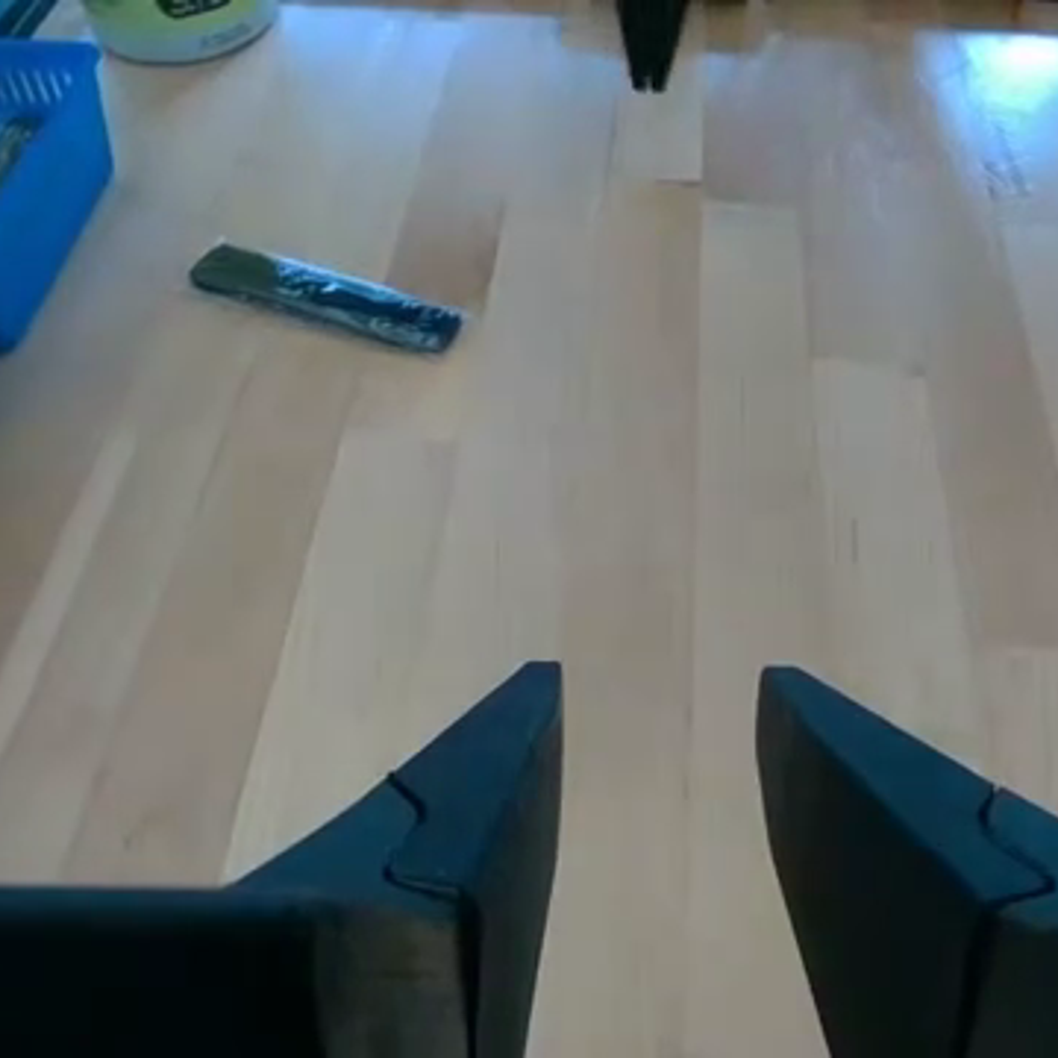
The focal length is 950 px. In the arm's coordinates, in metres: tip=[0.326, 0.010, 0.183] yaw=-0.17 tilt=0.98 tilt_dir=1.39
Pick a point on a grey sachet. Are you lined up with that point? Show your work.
Grey sachet: at (327, 301)
Going straight down, the gripper lands at: (598, 1013)
Offset right in the picture ≈ -0.114 m
Offset up in the picture ≈ 0.279 m
Picture right, in the arm's axes = (cos(yaw), sin(yaw)) = (cos(-0.17), sin(-0.17)) = (0.986, -0.169)
Picture up, in the arm's axes = (-sin(yaw), cos(yaw)) = (0.169, 0.986)
Move = offset right × picture right + offset up × picture up = -0.114 × (0.986, -0.169) + 0.279 × (0.169, 0.986) = (-0.065, 0.294) m
Target = tip + move = (0.326, 0.010) + (-0.065, 0.294) = (0.261, 0.304) m
Distance to move = √((-0.065)² + 0.294²) = 0.301 m
Lined up (within 0.02 m)? 0.301 ≥ 0.02, so no
